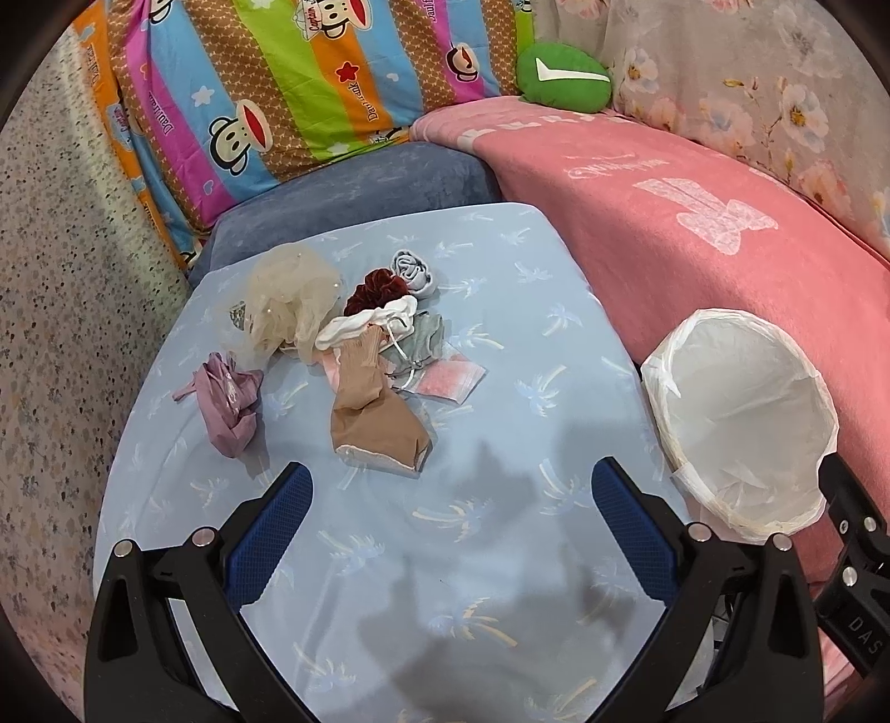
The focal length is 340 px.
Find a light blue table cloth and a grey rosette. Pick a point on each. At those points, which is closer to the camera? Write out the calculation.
Light blue table cloth: at (474, 591), depth ≈ 19.5 cm
Grey rosette: at (409, 265), depth ≈ 35.0 cm
Comparison: 19.5 < 35.0
Closer to the camera: light blue table cloth
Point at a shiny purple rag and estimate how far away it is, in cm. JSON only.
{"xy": [223, 390], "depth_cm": 27.0}
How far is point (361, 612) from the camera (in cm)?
18.9
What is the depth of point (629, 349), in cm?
51.0
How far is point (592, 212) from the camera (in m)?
0.478
